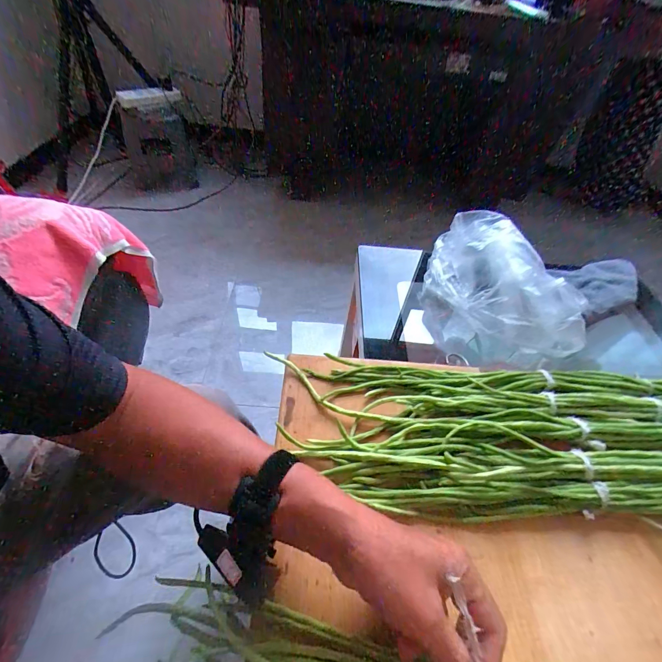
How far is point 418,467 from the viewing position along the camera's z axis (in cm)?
36.6

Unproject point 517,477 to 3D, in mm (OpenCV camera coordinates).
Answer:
(205, 160, 366)

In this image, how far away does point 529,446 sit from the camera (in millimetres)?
386

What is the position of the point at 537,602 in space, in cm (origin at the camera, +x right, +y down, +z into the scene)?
(19.1, 25.1, 30.9)

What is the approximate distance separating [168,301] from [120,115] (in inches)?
29.07

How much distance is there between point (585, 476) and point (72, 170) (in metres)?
1.78

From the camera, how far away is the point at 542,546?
33.8 centimetres

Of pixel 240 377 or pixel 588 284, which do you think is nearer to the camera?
pixel 588 284

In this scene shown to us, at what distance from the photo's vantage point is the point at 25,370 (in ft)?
0.80

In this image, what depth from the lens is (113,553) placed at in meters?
0.69

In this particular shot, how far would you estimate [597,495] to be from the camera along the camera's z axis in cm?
35.1

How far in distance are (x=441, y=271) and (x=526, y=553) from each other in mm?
420

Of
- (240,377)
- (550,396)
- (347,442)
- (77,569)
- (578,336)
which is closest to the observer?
(347,442)

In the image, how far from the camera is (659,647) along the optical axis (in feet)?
0.96

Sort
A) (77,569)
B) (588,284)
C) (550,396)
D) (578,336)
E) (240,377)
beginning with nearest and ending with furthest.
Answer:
(550,396), (578,336), (588,284), (77,569), (240,377)

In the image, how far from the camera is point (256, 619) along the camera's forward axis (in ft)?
0.92

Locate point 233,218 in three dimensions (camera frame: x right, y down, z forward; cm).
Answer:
(-40.0, -46.2, 137.7)

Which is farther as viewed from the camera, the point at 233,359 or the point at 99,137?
the point at 99,137

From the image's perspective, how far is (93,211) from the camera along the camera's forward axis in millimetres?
603

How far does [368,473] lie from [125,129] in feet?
5.01

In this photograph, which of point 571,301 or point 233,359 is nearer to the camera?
point 571,301

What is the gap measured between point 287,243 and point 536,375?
1067 millimetres

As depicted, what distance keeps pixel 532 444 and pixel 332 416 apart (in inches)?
9.19
